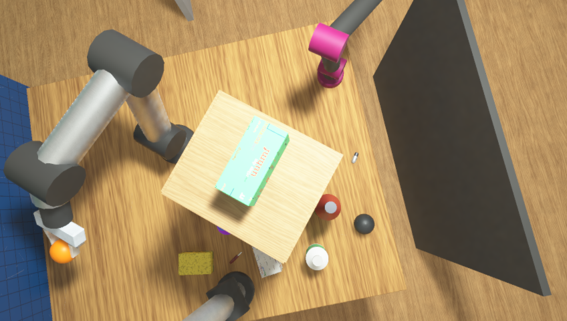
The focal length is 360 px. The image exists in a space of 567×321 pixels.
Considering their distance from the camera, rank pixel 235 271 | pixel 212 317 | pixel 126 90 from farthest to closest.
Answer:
pixel 235 271, pixel 212 317, pixel 126 90

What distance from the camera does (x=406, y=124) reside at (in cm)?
164.6

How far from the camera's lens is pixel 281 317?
1918 millimetres

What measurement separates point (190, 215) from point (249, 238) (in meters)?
0.67

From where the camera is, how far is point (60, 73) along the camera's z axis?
2166 mm

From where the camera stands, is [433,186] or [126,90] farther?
[433,186]

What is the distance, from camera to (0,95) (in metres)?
1.20

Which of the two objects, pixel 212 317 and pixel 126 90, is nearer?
pixel 126 90

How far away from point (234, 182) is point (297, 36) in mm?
885

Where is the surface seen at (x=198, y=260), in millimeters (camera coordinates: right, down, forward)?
(-278, 328, 1178)

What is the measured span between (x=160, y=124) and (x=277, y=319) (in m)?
1.37

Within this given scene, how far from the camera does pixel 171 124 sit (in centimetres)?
107.9

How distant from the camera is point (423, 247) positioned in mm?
1786

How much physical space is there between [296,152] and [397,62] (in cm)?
116.0

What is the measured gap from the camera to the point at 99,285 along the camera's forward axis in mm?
1221

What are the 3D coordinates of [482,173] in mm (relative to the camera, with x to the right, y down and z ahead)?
(593, 39, 1069)

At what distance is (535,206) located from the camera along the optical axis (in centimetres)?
191.7

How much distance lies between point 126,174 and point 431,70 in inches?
44.78

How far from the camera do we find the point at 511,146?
1.96 meters

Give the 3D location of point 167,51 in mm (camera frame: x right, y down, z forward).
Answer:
(-694, -654, 2145)

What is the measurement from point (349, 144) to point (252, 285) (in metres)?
0.57

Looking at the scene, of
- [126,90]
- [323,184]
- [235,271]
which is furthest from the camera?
[235,271]
